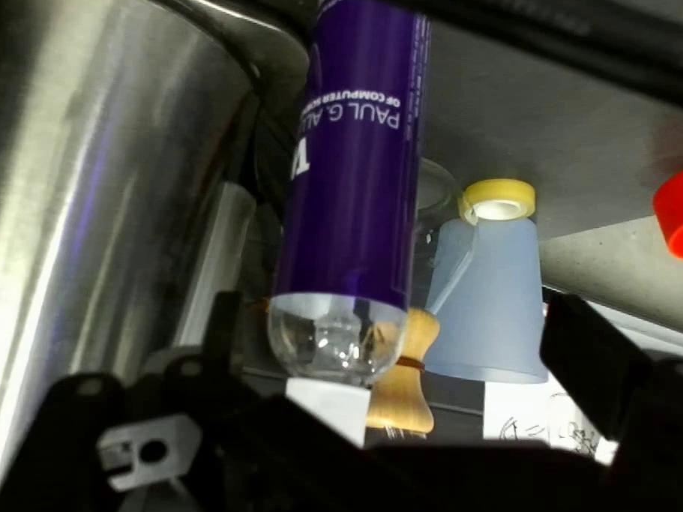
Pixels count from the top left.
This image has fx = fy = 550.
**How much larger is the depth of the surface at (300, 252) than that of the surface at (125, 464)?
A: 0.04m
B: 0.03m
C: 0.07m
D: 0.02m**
C: 0.07m

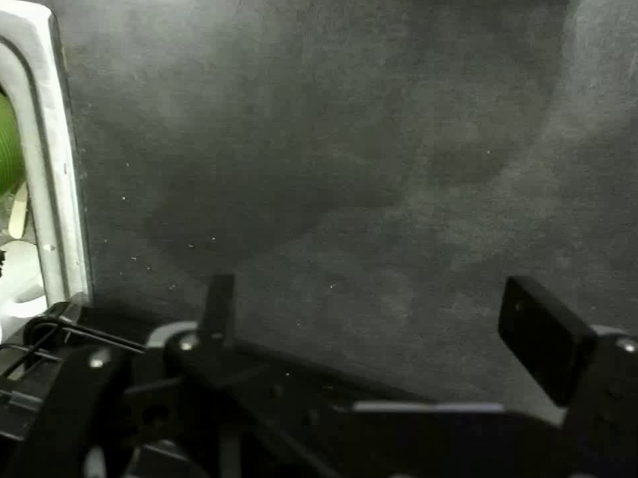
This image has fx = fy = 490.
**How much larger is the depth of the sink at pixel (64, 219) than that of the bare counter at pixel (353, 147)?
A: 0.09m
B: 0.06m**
B: 0.06m

